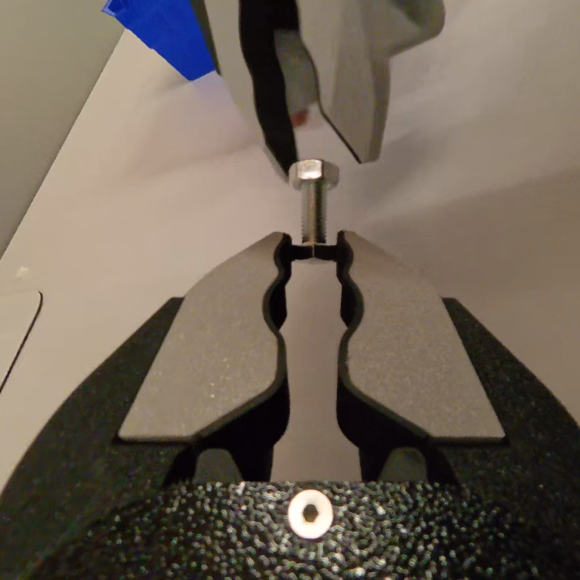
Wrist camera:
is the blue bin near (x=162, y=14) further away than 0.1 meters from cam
yep

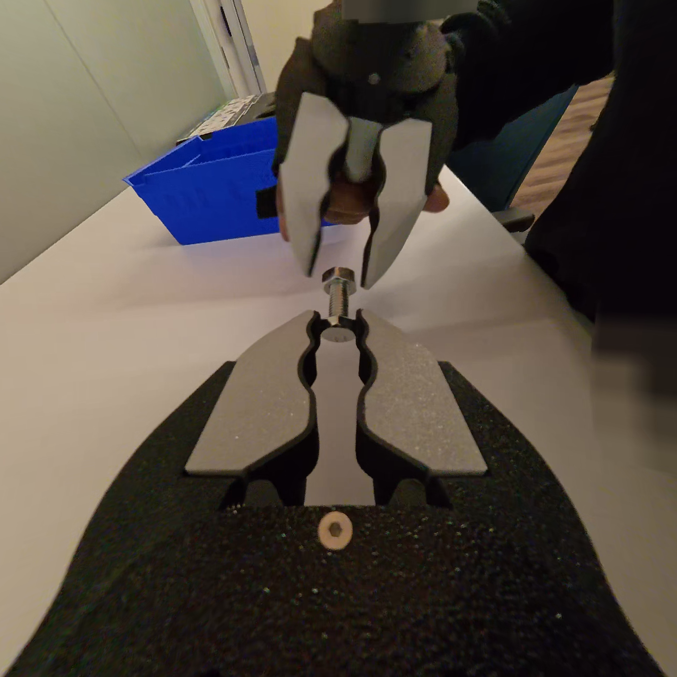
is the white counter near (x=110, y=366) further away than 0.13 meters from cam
yep

